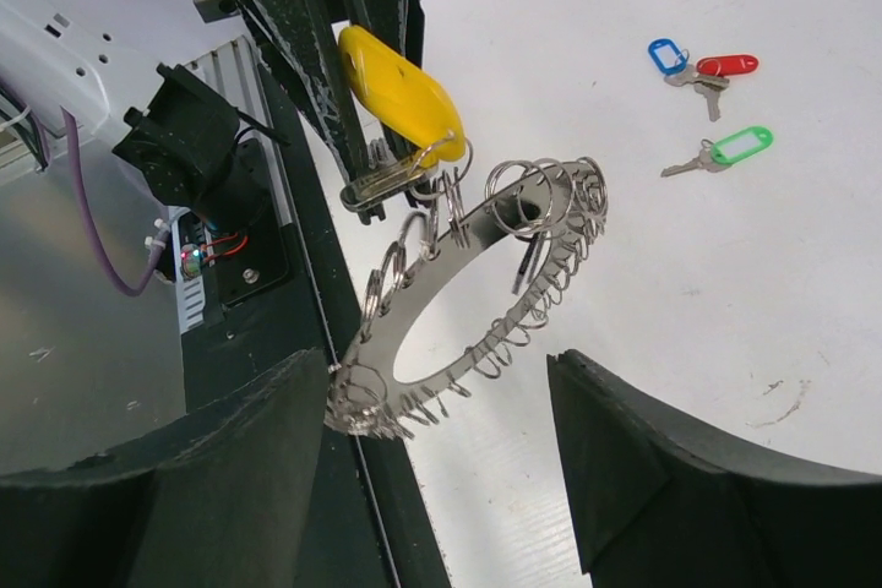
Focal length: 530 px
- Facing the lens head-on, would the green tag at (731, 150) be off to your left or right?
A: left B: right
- A
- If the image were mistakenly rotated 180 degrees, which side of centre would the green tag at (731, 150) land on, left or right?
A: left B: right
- A
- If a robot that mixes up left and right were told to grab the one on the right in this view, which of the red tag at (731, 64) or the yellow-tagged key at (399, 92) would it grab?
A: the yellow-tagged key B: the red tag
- A
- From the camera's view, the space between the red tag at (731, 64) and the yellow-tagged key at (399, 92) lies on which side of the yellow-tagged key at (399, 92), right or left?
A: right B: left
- A
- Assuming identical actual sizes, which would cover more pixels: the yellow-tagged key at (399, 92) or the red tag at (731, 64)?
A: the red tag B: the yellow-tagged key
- B
